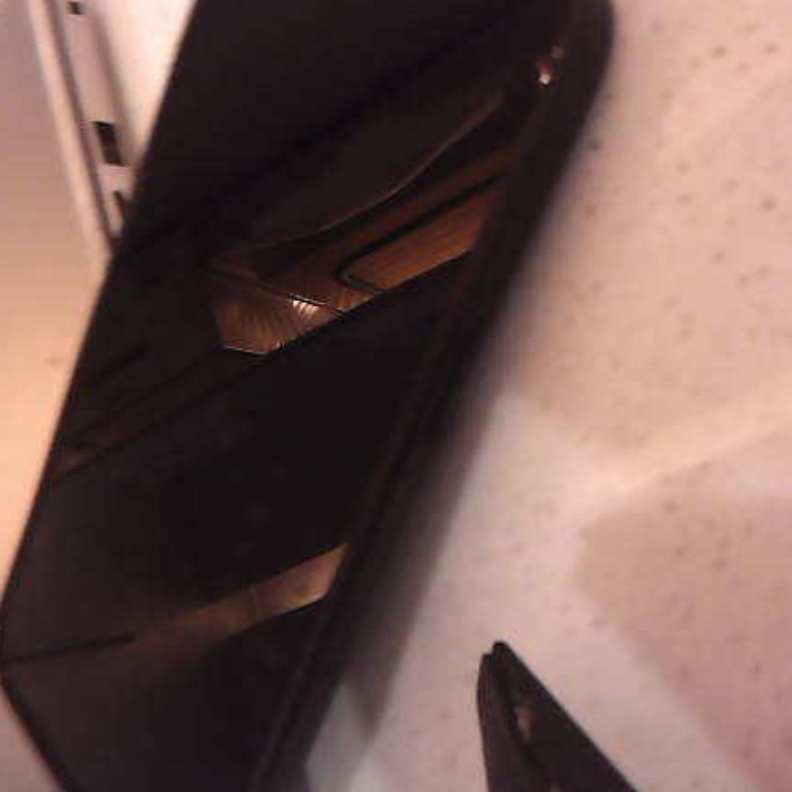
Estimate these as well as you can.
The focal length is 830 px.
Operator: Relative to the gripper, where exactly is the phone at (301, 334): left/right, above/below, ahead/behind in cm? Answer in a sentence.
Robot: For the jaws to reach the phone at (301, 334), they need to travel 0.6 cm right, 1.4 cm up and 5.3 cm forward.
